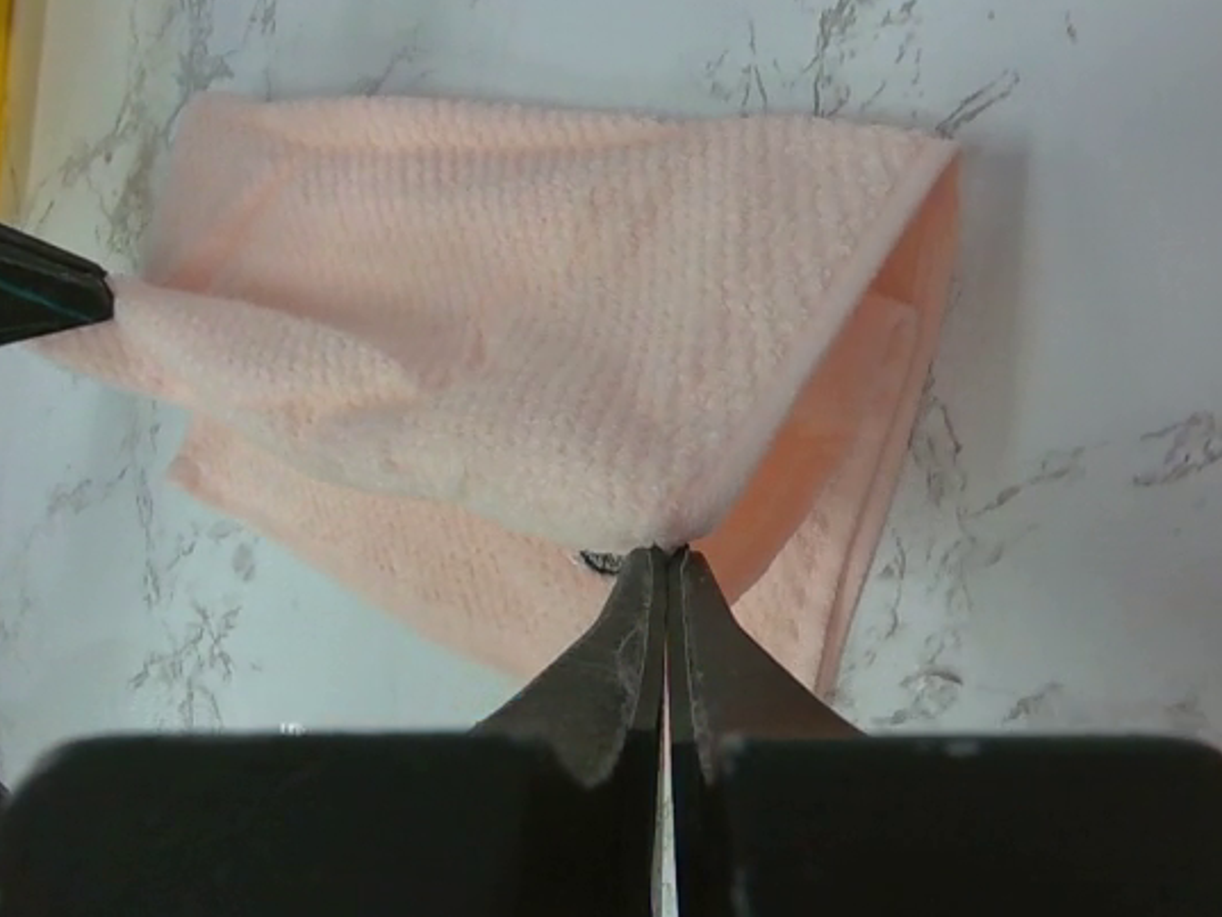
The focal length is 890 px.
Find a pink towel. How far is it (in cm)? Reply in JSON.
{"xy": [474, 331], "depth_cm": 22.0}
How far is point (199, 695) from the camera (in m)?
0.337
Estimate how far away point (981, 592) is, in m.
0.192
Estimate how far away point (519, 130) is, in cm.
24.1
